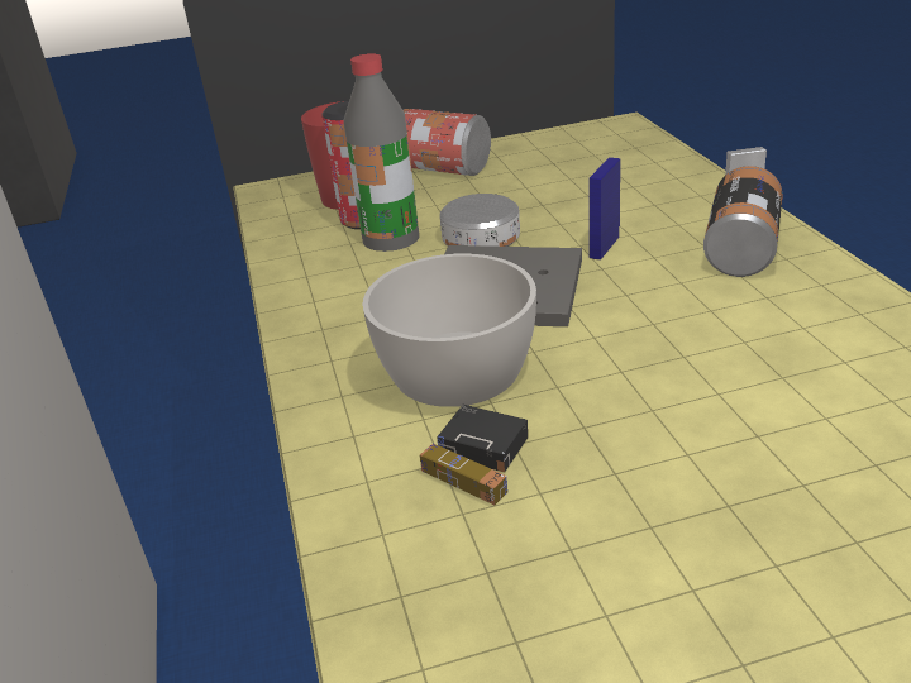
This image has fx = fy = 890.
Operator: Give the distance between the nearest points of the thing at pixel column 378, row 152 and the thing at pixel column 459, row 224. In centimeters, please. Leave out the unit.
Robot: 2.7
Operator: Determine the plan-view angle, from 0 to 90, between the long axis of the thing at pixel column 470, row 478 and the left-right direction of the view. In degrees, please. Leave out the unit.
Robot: 38
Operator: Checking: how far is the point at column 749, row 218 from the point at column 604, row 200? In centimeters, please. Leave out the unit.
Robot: 13.9
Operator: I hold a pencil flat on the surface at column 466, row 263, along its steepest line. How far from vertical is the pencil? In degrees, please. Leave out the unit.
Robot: 3
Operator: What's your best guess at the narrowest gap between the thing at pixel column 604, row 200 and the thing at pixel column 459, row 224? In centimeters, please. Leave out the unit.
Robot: 8.5
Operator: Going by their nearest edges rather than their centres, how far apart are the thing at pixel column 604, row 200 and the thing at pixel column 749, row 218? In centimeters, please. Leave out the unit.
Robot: 9.1
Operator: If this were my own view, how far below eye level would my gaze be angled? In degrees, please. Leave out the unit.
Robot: 33
